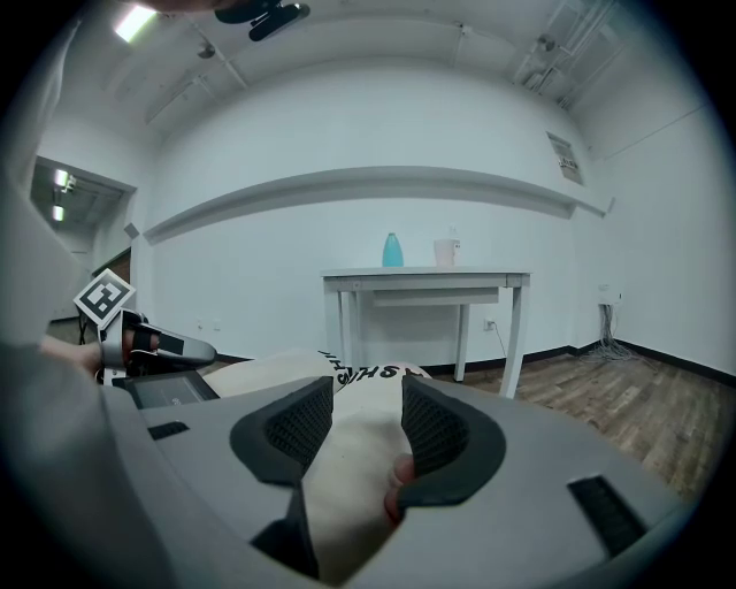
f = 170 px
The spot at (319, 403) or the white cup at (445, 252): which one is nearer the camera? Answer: The spot at (319, 403)
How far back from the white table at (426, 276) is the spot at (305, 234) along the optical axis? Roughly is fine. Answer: ~639 millimeters
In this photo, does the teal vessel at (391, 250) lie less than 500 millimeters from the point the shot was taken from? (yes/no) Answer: No
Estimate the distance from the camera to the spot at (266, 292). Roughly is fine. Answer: ~1260 millimeters
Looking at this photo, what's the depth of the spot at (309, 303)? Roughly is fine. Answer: ~1235 millimeters
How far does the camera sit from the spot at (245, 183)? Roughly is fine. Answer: ~1063 millimeters
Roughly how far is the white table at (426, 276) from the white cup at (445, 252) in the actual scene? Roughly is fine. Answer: ~126 millimeters
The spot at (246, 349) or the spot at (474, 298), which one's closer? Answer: The spot at (474, 298)
